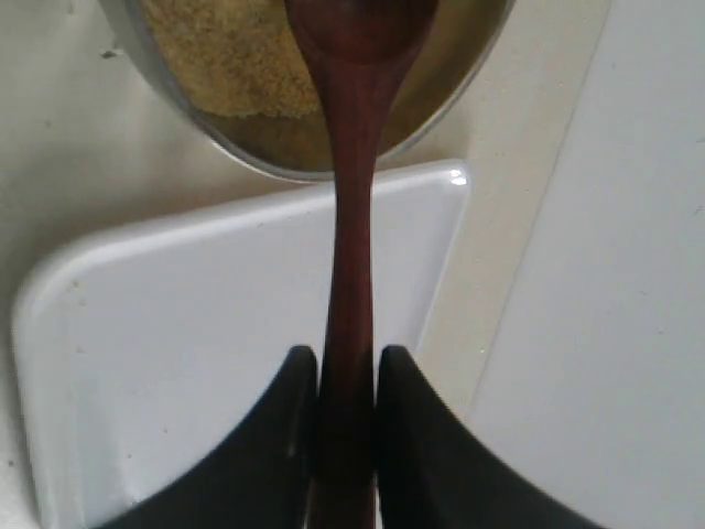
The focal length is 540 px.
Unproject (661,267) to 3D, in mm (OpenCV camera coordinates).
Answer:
(233, 19, 411)

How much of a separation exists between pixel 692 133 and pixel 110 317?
0.38 metres

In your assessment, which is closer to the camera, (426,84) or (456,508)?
(456,508)

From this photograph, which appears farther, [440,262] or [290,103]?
[440,262]

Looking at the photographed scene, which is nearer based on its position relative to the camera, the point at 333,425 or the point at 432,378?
the point at 333,425

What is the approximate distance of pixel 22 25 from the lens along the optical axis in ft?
0.49

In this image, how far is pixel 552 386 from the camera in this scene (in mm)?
519

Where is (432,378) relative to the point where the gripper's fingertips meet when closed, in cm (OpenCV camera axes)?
(7.5, 9.2, 37.3)

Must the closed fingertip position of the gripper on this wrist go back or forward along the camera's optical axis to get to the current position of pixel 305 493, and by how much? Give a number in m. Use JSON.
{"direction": "back", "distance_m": 0.032}

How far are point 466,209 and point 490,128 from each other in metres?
0.06

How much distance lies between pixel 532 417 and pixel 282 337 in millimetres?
355

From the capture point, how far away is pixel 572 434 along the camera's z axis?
516mm

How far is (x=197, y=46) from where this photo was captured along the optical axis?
0.13 meters

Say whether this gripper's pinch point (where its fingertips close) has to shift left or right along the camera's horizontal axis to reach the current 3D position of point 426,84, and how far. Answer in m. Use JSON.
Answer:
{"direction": "right", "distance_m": 0.027}

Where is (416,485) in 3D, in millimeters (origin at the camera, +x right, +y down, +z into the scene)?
(8, 31, 69)

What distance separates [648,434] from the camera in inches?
17.86

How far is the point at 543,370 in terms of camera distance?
0.52 meters

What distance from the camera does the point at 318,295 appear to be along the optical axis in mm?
304

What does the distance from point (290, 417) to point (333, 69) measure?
0.09 metres

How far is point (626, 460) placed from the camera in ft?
1.56

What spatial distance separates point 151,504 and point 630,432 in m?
0.50

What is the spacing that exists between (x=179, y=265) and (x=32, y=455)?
92 millimetres

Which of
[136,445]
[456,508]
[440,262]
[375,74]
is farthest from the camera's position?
[440,262]

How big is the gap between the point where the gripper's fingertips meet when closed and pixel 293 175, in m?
0.06

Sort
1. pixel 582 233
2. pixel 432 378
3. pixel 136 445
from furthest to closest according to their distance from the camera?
1. pixel 432 378
2. pixel 582 233
3. pixel 136 445

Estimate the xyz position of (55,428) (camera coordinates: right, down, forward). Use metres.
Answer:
(-0.117, 0.074, 0.217)

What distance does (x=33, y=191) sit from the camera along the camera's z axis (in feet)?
0.56
